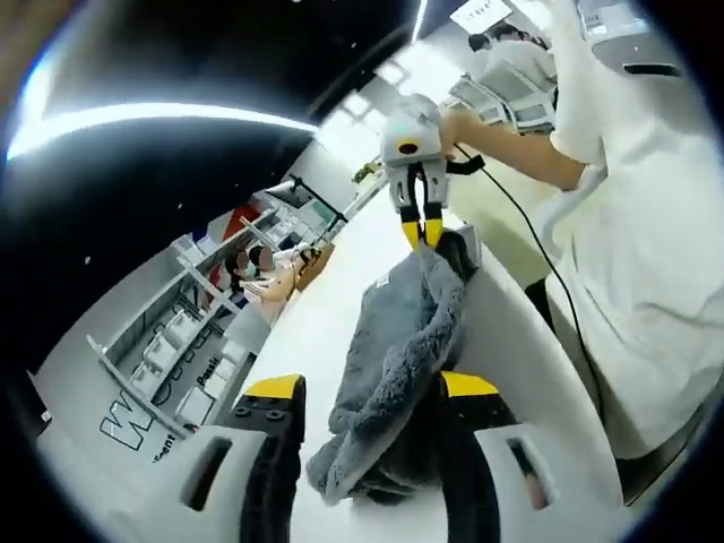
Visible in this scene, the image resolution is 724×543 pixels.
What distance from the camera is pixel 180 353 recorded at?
61.42 inches

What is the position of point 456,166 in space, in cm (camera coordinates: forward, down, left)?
(28.8, -14.4, -12.1)

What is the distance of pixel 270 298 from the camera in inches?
60.87

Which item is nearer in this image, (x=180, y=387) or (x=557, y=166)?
(x=557, y=166)

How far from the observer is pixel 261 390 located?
3.37 inches

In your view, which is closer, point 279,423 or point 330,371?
point 279,423

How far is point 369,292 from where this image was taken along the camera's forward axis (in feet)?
1.80

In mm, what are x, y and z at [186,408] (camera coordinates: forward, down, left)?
(1445, 1248, 1663)

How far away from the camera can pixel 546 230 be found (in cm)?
34.9

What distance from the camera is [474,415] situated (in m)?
0.07

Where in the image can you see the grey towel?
(398, 339)

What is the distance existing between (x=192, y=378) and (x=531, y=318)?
290.2 cm

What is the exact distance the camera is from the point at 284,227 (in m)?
4.02

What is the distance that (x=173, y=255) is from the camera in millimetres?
2216

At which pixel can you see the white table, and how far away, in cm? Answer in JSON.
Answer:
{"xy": [339, 328], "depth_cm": 57.2}

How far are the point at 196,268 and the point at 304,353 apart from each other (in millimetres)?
2455

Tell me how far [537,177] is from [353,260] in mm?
741

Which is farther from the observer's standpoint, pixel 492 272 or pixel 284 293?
pixel 284 293

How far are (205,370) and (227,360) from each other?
0.37 meters
